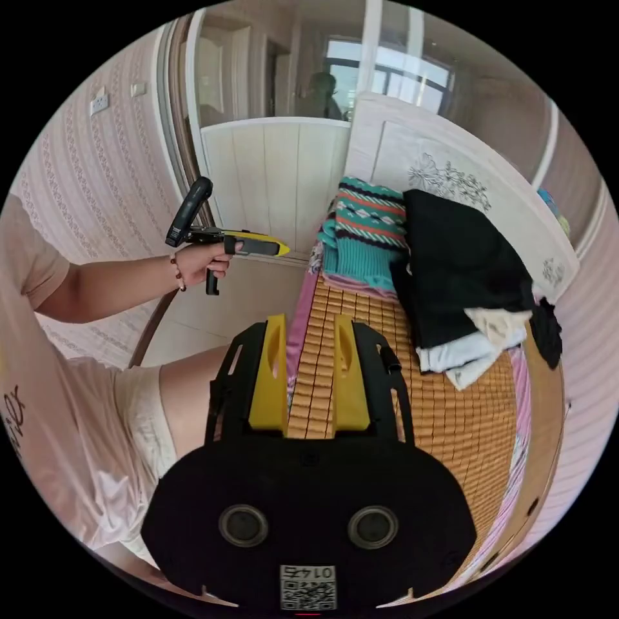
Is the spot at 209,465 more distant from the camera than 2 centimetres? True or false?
True

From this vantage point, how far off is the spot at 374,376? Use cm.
Around 8 centimetres

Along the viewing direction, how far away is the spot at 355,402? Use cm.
Around 7 centimetres

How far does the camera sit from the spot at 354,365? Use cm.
Around 8 centimetres

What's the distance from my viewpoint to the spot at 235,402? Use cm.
Around 6 centimetres

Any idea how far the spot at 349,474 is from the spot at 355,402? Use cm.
Around 3 centimetres

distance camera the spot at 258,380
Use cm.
Around 7 centimetres

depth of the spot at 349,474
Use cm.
Around 4 centimetres

